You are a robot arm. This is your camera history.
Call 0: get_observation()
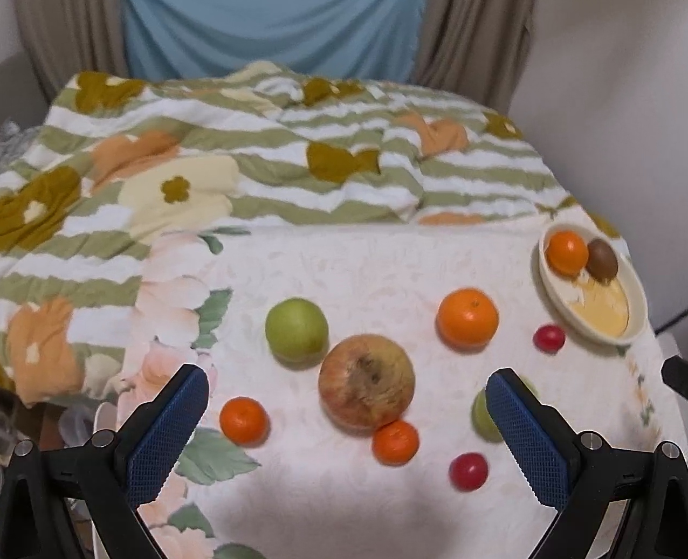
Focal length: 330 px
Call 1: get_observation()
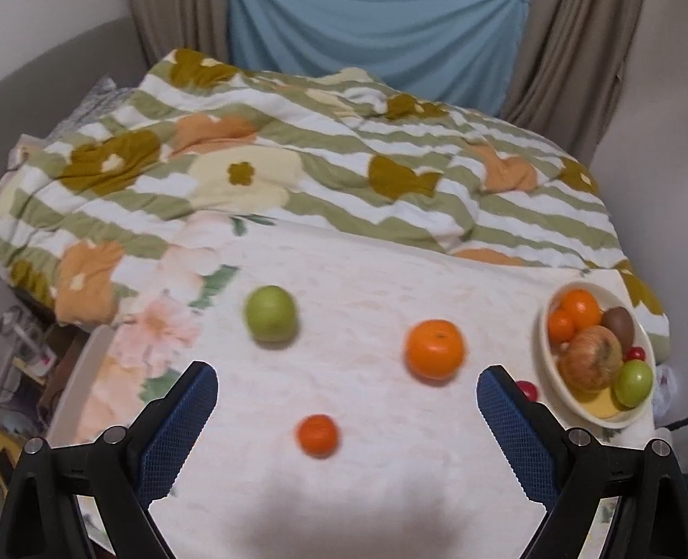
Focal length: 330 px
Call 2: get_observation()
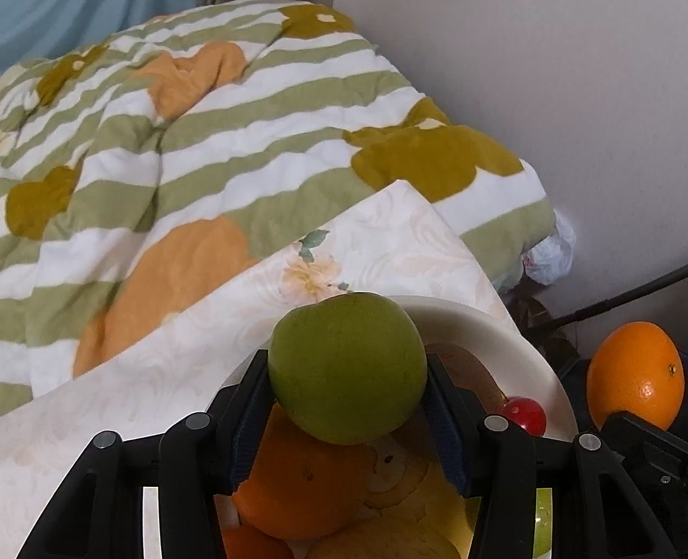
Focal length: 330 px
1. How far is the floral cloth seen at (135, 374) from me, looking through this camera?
That's 162 millimeters.
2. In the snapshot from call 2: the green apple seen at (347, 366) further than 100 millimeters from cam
no
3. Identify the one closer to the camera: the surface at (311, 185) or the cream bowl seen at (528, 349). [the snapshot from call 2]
It's the cream bowl seen at (528, 349).
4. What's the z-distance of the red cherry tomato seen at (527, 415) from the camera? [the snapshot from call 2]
138 millimeters from the camera.
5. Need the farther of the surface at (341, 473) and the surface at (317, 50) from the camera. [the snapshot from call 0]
That's the surface at (317, 50).
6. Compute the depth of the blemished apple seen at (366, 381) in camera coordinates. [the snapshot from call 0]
218 millimeters.
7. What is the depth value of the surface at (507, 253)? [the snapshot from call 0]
Close to 389 millimeters.
